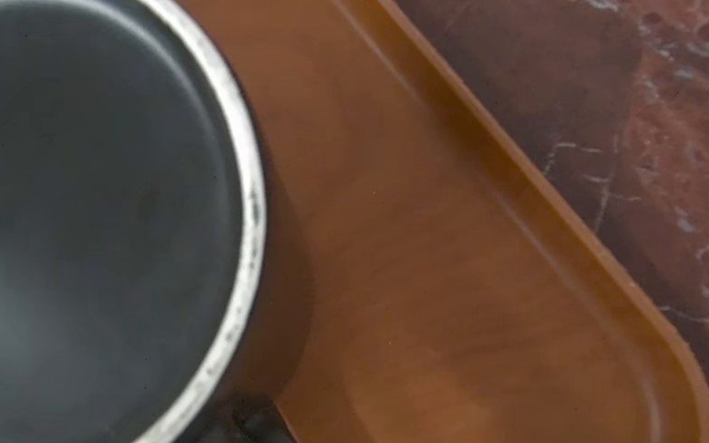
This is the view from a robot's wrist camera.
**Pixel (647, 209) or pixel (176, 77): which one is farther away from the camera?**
Farther: pixel (647, 209)

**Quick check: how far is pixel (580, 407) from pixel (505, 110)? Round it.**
approx 3 inches

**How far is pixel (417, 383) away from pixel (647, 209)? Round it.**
About 3 inches apart.

